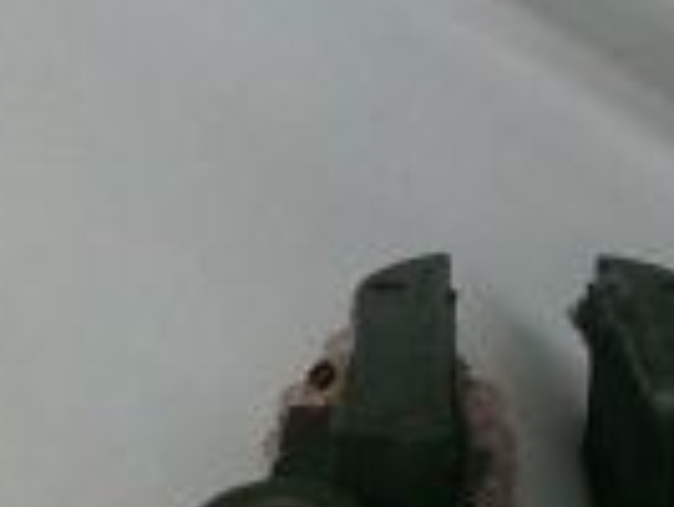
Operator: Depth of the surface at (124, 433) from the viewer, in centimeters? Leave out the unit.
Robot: 11.4
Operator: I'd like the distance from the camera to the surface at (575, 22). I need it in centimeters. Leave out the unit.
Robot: 12.8
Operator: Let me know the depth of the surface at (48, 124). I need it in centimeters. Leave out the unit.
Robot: 12.9
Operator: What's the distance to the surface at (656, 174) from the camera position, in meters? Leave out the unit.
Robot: 0.119
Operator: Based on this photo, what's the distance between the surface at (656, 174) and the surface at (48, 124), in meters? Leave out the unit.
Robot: 0.069
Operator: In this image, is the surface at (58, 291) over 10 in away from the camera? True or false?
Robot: false
